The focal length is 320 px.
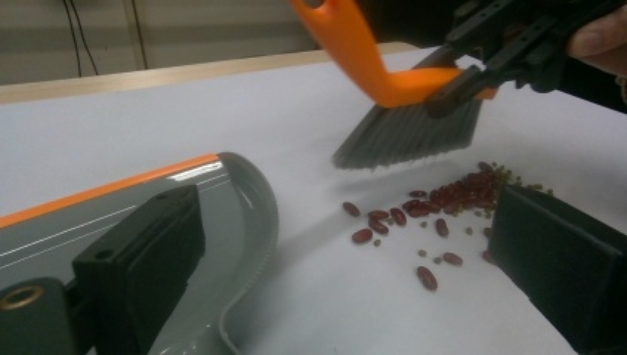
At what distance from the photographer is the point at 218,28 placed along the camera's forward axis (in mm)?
1428

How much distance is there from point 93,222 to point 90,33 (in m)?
1.273

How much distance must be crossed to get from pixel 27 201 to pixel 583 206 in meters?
0.434

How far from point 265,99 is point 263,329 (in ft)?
0.859

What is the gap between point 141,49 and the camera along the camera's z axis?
1.291 metres

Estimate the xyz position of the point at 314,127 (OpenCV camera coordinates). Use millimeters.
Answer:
(0, -51, 330)

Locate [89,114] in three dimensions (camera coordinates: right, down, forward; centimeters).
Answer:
(-20.9, -5.9, 29.6)

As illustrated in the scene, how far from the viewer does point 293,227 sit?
0.728ft

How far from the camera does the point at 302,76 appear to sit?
43.1 centimetres

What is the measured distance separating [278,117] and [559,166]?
0.299 meters

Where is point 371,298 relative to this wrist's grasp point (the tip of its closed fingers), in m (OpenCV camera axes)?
(0.024, 0.062, 0.073)

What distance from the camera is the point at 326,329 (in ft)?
0.554

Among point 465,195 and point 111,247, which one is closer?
point 111,247

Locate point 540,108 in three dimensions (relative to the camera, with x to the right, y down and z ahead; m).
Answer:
(0.322, -0.098, 0.453)

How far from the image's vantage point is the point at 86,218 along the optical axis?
19.9 centimetres

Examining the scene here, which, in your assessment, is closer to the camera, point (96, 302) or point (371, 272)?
point (96, 302)

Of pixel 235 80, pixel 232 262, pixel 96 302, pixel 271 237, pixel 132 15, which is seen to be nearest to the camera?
pixel 96 302

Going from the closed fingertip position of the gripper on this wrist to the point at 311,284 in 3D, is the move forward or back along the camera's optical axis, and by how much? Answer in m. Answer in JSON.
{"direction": "forward", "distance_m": 0.075}

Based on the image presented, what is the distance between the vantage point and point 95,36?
115.2 centimetres

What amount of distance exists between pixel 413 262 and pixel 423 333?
0.155ft

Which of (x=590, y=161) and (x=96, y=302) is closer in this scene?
(x=96, y=302)

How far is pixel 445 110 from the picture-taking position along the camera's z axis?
0.218 metres

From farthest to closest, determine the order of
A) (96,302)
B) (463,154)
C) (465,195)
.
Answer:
1. (463,154)
2. (465,195)
3. (96,302)

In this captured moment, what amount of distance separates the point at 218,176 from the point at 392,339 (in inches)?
6.37

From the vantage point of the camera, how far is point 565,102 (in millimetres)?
488

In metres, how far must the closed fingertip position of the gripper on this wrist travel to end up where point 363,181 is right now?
0.160

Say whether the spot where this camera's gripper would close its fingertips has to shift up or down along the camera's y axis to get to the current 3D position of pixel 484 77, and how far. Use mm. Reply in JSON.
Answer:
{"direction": "up", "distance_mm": 73}
